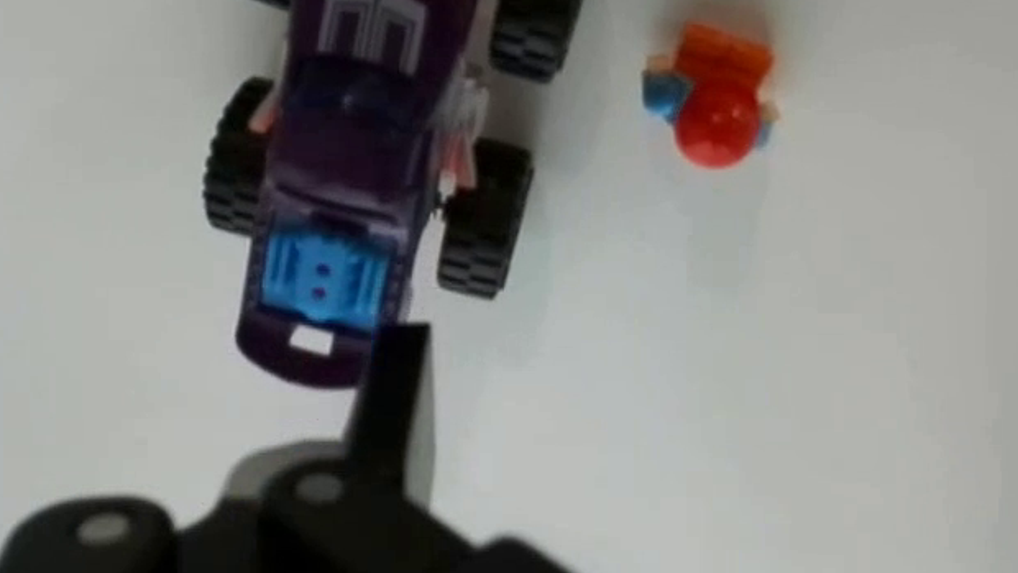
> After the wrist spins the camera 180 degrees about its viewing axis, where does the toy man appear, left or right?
Left
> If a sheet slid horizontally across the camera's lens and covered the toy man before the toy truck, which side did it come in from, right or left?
Right
